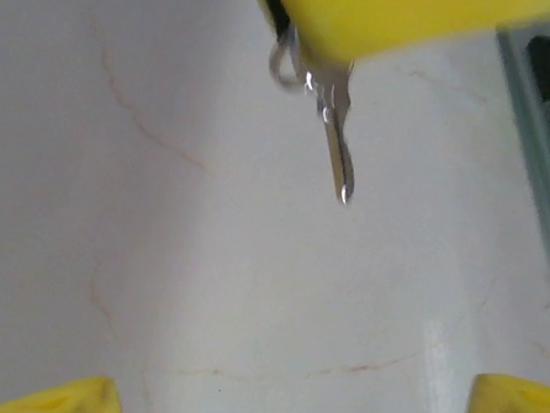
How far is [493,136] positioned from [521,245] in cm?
9.3

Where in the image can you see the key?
[337, 142]

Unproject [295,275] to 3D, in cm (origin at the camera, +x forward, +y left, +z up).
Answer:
(27.7, -1.2, -4.0)

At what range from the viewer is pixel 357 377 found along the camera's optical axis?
24.8 cm

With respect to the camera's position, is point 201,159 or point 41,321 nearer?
point 41,321

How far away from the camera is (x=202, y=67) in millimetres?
363

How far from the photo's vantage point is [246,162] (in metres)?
0.318

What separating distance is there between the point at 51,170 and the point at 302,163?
0.157 metres

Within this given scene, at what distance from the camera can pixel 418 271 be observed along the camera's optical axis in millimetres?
287

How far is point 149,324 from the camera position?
253 mm

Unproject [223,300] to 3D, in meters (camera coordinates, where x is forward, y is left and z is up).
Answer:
(0.264, 0.028, -0.051)

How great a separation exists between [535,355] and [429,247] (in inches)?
3.31

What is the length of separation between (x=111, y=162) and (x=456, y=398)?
24.3 cm

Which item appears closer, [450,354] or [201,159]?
[450,354]

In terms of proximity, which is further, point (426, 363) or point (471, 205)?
point (471, 205)

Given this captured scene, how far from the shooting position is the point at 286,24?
6.6 cm

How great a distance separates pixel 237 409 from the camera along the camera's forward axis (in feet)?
0.768

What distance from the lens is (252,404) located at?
0.236 m
